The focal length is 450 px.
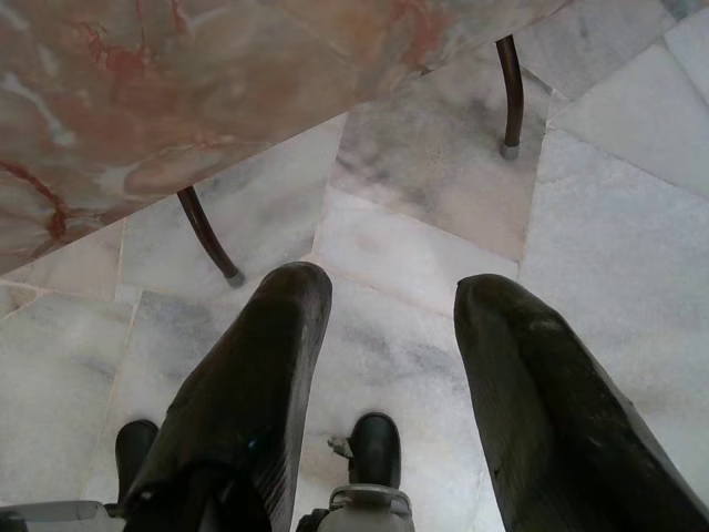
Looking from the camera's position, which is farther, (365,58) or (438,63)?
(438,63)

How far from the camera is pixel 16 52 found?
0.884 feet

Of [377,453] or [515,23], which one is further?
[377,453]

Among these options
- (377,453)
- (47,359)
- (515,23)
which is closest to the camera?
(515,23)

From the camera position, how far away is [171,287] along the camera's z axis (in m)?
0.70

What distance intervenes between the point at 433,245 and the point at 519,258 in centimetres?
13.2

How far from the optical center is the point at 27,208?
39.6 centimetres

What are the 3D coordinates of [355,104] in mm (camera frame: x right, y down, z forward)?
(3, -165, 476)

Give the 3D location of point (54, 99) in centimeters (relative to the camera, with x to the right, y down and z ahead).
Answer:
(-20.8, -11.1, 30.8)

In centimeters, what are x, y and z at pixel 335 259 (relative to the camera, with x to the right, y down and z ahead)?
(-2.6, 0.3, 68.8)

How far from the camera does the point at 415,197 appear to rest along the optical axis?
700mm

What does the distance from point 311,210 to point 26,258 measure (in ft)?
1.24

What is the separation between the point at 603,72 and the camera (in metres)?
0.73

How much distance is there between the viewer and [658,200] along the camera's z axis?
26.97 inches

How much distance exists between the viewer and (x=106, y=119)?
13.56 inches

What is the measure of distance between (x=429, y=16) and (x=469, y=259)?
1.217ft

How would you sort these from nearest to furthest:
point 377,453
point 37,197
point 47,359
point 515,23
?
1. point 37,197
2. point 515,23
3. point 377,453
4. point 47,359

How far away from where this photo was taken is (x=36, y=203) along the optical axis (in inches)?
15.55

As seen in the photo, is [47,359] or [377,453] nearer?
[377,453]

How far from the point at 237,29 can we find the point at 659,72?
2.409ft

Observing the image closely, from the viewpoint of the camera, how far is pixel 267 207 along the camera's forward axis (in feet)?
2.33

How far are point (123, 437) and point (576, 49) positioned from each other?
3.112 feet

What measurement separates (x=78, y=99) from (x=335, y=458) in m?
0.54
